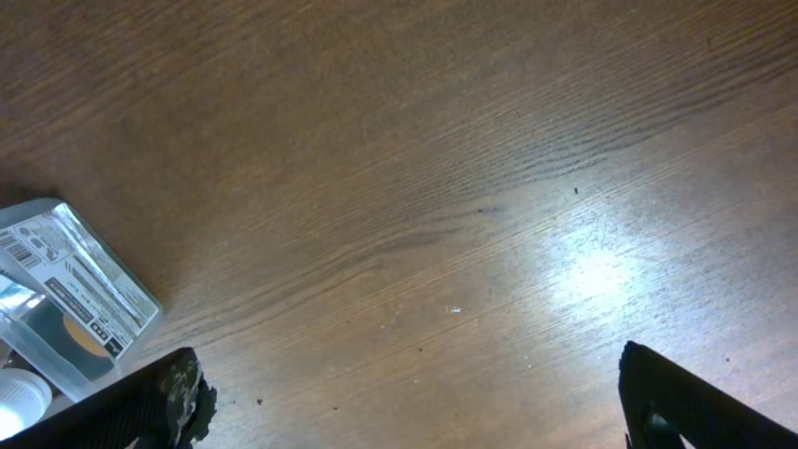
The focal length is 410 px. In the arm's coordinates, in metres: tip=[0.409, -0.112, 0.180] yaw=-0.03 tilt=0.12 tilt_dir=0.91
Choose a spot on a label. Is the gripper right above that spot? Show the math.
Label: pixel (48, 242)
Going straight down, the gripper lands at: (376, 184)
Offset right in the picture ≈ -0.188 m
Offset up in the picture ≈ -0.022 m
Picture right, in the arm's axes = (cos(yaw), sin(yaw)) = (cos(-0.03), sin(-0.03)) = (1.000, -0.030)
Picture up, in the arm's axes = (-sin(yaw), cos(yaw)) = (0.030, 1.000)
Move = offset right · picture right + offset up · picture up = -0.188 · (1.000, -0.030) + (-0.022) · (0.030, 1.000) = (-0.189, -0.016) m
Target = tip + move = (0.409, -0.112) + (-0.189, -0.016) = (0.220, -0.128) m
Length of the move = √((-0.189)² + (-0.016)²) = 0.190 m
Lined up (within 0.02 m)? 0.190 ≥ 0.02, so no
